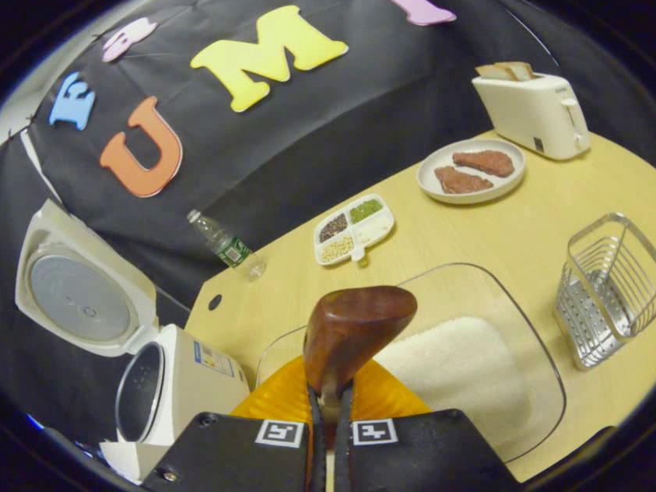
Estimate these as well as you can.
Of the point at (204, 395) and the point at (395, 268), the one sitting further away is the point at (395, 268).
Of the point at (532, 227) and the point at (152, 158), the one sitting further away is the point at (152, 158).
Of the point at (187, 163) and the point at (410, 244), the one sitting further away is the point at (187, 163).
The camera sees the point at (355, 136) at a depth of 58.3 cm.
The real-world distance between the point at (187, 163) and the point at (395, 268) is approximately 65.0 cm.
